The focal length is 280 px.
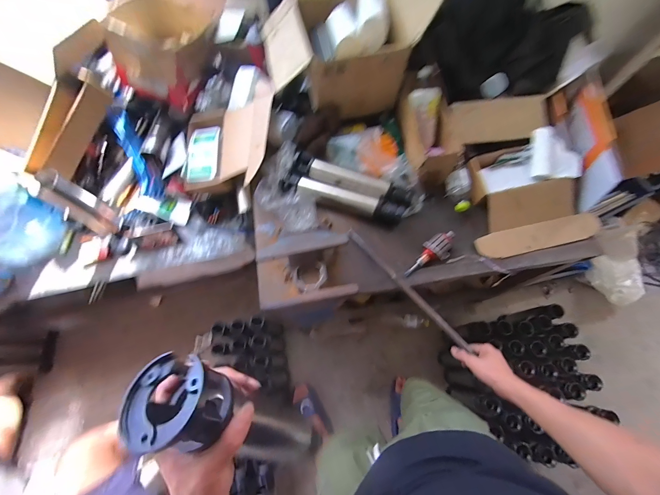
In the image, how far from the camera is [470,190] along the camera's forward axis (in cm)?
83.0

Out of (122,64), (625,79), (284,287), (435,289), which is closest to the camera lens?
(284,287)

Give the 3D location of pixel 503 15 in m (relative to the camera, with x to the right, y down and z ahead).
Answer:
(0.497, -0.664, 0.811)

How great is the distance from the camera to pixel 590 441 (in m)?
0.390

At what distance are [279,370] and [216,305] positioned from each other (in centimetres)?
46.6

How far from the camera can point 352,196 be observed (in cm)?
84.0

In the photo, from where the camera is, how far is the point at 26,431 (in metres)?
1.298

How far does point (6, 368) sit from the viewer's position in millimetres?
1248

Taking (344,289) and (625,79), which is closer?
(344,289)

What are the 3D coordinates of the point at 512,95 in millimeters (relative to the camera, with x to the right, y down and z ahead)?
(542, -450, 842)

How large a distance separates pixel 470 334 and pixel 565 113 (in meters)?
0.795

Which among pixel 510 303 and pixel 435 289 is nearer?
pixel 435 289

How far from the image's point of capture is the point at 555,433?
17.63 inches

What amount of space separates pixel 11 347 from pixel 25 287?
61.8 cm

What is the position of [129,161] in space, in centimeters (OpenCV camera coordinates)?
(-69.3, -29.8, 97.9)

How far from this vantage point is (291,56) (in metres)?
0.764

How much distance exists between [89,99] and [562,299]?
2.327 metres

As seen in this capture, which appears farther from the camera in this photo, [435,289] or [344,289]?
[435,289]

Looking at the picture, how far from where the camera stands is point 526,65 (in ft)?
2.686

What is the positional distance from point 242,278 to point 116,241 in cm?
58.0

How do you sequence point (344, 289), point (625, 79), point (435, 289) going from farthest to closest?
point (625, 79) > point (435, 289) > point (344, 289)

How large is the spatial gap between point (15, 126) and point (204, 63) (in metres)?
0.778

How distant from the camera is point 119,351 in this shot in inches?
65.41
